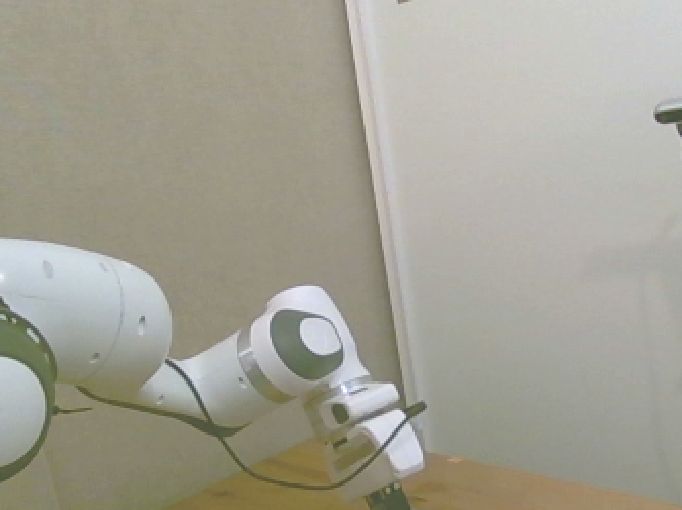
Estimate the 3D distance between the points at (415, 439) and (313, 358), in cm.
14.0
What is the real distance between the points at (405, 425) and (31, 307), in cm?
40.5
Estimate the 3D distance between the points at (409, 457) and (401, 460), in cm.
1.0
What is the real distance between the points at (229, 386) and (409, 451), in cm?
20.2
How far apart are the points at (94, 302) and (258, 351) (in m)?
0.236
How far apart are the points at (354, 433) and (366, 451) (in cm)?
3.1
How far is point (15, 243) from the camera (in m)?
0.580
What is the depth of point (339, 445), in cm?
92.3
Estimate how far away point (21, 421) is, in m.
0.497
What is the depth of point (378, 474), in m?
0.890
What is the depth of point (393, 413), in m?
0.873
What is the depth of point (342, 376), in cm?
91.3
